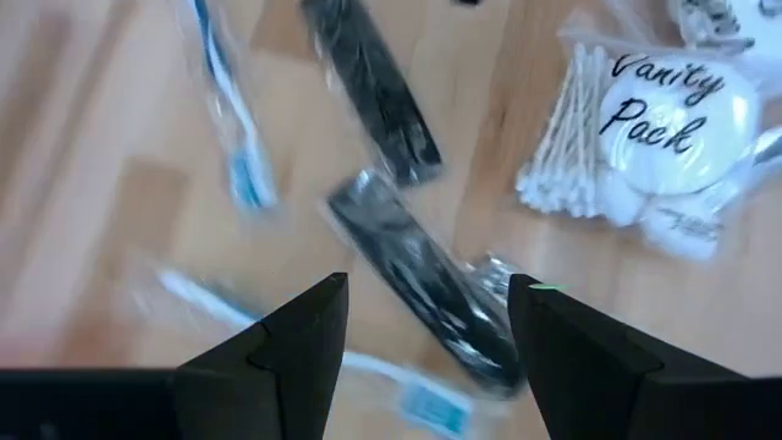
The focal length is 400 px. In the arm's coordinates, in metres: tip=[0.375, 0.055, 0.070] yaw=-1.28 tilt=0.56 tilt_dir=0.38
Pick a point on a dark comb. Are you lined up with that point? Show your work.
Dark comb: at (422, 275)
Going straight down, the gripper lands at: (423, 295)
Gap right in the image ≈ 0.000 m
Gap up in the image ≈ 0.009 m
Image right, in the arm's axes = (cos(yaw), sin(yaw)) = (cos(-1.28), sin(-1.28)) = (0.287, -0.958)
Image up, in the arm's axes = (-sin(yaw), cos(yaw)) = (0.958, 0.287)
Move = gap right × image right + gap up × image up = 0.000 × (0.287, -0.958) + 0.009 × (0.958, 0.287) = (0.009, 0.003) m
New position = tip + move = (0.375, 0.055) + (0.009, 0.003) = (0.384, 0.058) m
Length of the move = √(0.009² + 0.003²) = 0.009 m
Lined up (within 0.02 m)? 0.009 < 0.02, so yes
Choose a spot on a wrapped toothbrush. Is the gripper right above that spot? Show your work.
Wrapped toothbrush: at (233, 117)
Going straight down, the gripper lands at: (423, 295)
Gap right in the image ≈ -0.100 m
Gap up in the image ≈ 0.092 m
Image right, in the arm's axes = (cos(yaw), sin(yaw)) = (cos(-1.28), sin(-1.28)) = (0.287, -0.958)
Image up, in the arm's axes = (-sin(yaw), cos(yaw)) = (0.958, 0.287)
Move = gap right × image right + gap up × image up = -0.100 × (0.287, -0.958) + 0.092 × (0.958, 0.287) = (0.059, 0.122) m
New position = tip + move = (0.375, 0.055) + (0.059, 0.122) = (0.434, 0.177) m
Length of the move = √(0.059² + 0.122²) = 0.136 m
Lined up (within 0.02 m)? 0.136 ≥ 0.02, so no
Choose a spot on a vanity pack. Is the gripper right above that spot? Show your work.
Vanity pack: at (666, 128)
Going straight down, the gripper lands at: (423, 295)
Gap right in the image ≈ 0.102 m
Gap up in the image ≈ 0.069 m
Image right, in the arm's axes = (cos(yaw), sin(yaw)) = (cos(-1.28), sin(-1.28)) = (0.287, -0.958)
Image up, in the arm's axes = (-sin(yaw), cos(yaw)) = (0.958, 0.287)
Move = gap right × image right + gap up × image up = 0.102 × (0.287, -0.958) + 0.069 × (0.958, 0.287) = (0.095, -0.078) m
New position = tip + move = (0.375, 0.055) + (0.095, -0.078) = (0.470, -0.023) m
Length of the move = √(0.095² + (-0.078)²) = 0.123 m
Lined up (within 0.02 m)? 0.123 ≥ 0.02, so no
